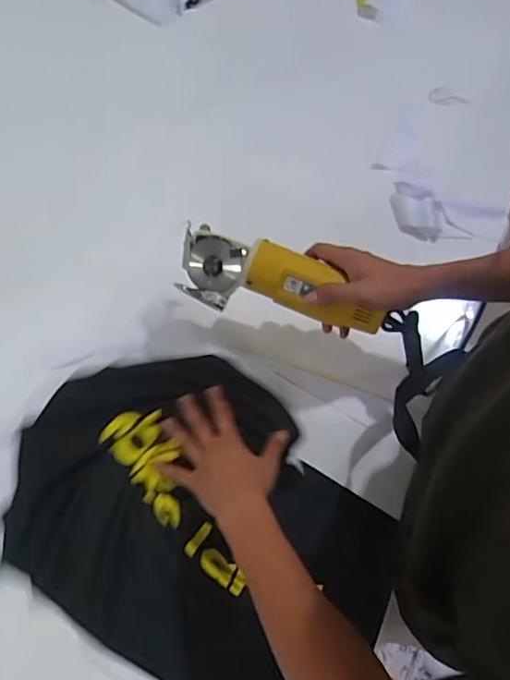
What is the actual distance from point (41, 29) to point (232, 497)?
93.2 centimetres

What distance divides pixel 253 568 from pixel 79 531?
24.1 cm

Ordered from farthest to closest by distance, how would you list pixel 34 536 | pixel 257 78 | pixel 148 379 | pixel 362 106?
pixel 362 106, pixel 257 78, pixel 148 379, pixel 34 536

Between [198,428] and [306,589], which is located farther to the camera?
[198,428]

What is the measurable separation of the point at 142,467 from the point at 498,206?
64.4cm

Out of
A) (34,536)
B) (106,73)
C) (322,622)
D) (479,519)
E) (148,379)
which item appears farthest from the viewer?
(106,73)

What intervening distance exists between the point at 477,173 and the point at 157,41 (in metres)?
0.633

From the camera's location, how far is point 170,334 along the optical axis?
27.45 inches

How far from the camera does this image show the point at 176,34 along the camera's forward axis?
100.0 centimetres

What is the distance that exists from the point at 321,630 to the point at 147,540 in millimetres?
254

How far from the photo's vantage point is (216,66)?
3.615ft

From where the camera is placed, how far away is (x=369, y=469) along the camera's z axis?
0.638m

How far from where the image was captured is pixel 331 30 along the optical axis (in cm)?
113.3

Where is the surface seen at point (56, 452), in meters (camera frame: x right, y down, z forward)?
(-0.240, 0.137, 0.634)

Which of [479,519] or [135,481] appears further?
[135,481]

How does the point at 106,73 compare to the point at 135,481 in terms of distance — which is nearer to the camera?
the point at 135,481

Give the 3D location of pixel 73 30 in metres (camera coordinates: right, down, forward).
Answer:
(-0.329, -0.560, 0.991)

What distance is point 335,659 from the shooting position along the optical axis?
1.304 ft

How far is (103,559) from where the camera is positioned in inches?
23.02

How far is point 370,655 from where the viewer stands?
400 mm

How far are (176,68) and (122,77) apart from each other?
0.108 metres

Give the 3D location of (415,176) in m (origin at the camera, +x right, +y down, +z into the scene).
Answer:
(0.245, -0.247, 0.815)

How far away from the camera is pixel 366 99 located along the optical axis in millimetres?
1267
